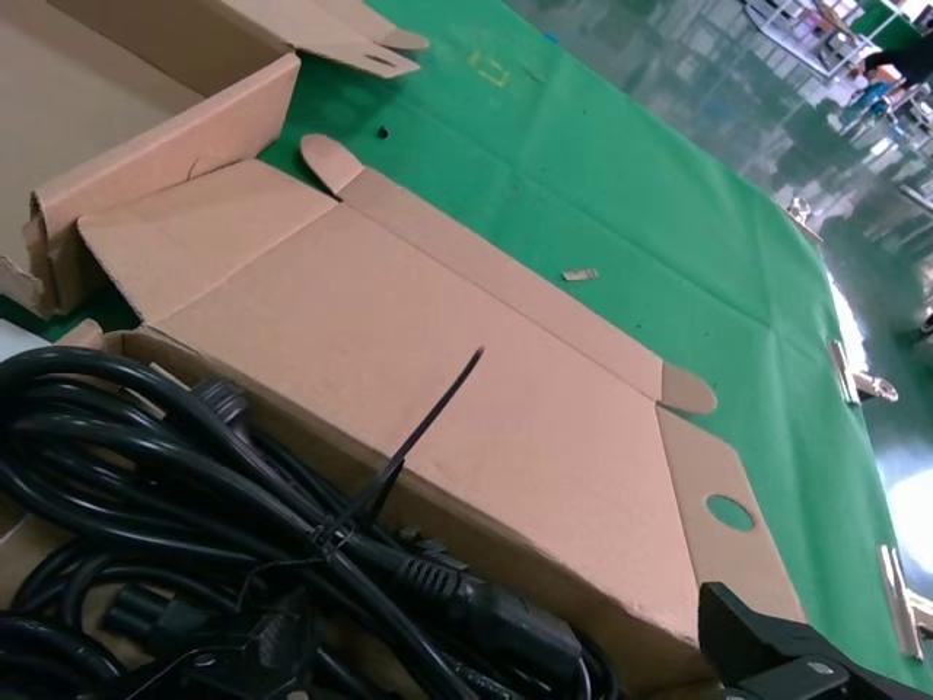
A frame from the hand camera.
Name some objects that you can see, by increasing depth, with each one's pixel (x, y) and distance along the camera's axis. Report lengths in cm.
1. black power cable: [61, 582]; 16.3 cm
2. black power cable: [169, 484]; 16.9 cm
3. black zip tie: [378, 489]; 19.6 cm
4. open brown cardboard box: [563, 471]; 24.9 cm
5. open brown cardboard box: [108, 102]; 29.1 cm

